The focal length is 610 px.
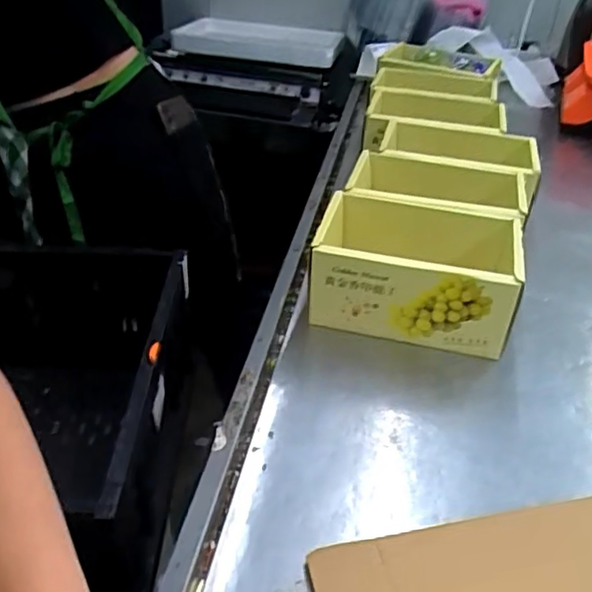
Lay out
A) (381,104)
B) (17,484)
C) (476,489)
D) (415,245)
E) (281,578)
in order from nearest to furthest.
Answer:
(17,484) < (281,578) < (476,489) < (415,245) < (381,104)

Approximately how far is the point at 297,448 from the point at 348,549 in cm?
11.7

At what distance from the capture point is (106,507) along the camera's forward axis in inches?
20.14

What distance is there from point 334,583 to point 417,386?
249 mm

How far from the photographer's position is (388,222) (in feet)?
2.564

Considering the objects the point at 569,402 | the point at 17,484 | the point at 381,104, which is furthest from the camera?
the point at 381,104

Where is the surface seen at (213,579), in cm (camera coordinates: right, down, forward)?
(-6.4, 22.0, 47.5)

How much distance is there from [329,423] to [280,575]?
168mm

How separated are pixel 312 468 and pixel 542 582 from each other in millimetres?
207

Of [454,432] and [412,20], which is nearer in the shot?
[454,432]

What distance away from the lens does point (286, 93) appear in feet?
5.179

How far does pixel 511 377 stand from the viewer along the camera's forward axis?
66.4cm

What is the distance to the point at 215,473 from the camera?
20.81 inches

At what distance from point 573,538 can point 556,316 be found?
31.4cm

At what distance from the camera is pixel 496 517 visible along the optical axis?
515 millimetres

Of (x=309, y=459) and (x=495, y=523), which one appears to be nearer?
(x=495, y=523)

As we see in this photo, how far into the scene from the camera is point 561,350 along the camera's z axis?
2.266 feet

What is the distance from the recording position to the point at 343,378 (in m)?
0.671

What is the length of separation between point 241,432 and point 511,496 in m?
0.254

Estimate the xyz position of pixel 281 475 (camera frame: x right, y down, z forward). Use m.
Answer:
(-0.013, 0.164, 0.560)

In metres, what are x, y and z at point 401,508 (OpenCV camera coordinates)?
(0.092, 0.187, 0.537)

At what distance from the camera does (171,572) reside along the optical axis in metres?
0.458

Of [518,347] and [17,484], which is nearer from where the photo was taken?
[17,484]
